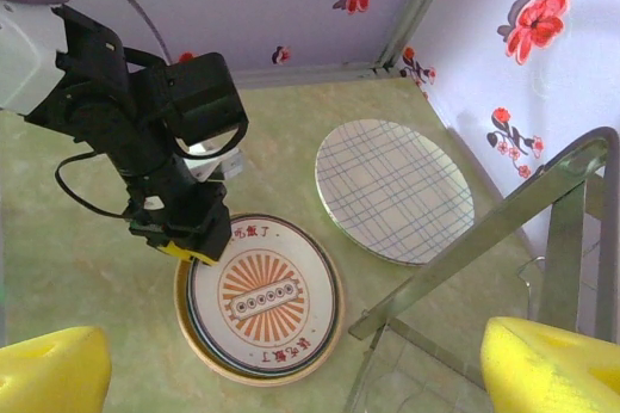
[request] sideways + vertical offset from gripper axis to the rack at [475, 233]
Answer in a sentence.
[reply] Go 0.142 m right and 0.126 m down.
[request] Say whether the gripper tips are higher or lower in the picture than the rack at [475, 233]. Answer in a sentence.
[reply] The gripper tips are lower in the picture.
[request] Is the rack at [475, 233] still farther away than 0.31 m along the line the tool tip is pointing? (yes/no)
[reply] no
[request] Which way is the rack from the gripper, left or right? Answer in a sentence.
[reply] It's right for the rack.
